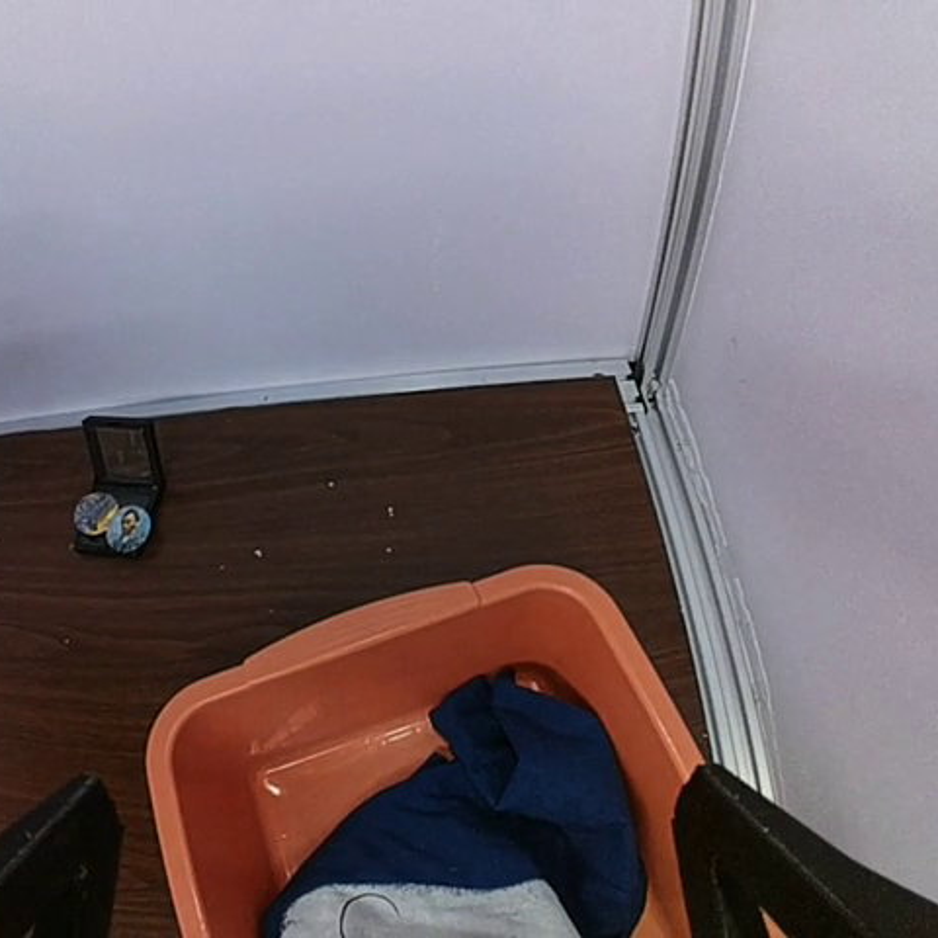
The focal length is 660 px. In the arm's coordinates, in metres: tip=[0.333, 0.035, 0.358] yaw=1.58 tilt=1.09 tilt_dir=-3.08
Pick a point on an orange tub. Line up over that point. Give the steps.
Orange tub: at (276, 743)
Spot straight below the gripper: (454, 885)
Error right in the picture ≈ -0.112 m
Error up in the picture ≈ 0.095 m
Picture right, in the arm's axes = (cos(yaw), sin(yaw)) = (cos(1.58), sin(1.58)) = (-0.009, 1.000)
Picture up, in the arm's axes = (-sin(yaw), cos(yaw)) = (-1.000, -0.009)
Move = error right × picture right + error up × picture up = -0.112 × (-0.009, 1.000) + 0.095 × (-1.000, -0.009) = (-0.094, -0.113) m
Goal = tip + move = (0.333, 0.035) + (-0.094, -0.113) = (0.239, -0.078) m
Length of the move = √((-0.094)² + (-0.113)²) = 0.147 m
Lined up before moving (within 0.02 m)? 0.147 ≥ 0.02, so no
